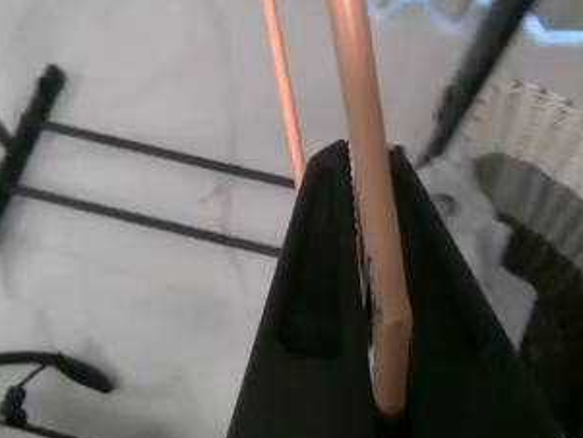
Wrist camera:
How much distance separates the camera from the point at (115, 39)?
4.4 feet
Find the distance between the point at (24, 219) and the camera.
3.9 feet
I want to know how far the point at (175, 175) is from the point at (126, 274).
0.7 feet
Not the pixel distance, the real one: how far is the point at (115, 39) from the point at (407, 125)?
2.1 feet
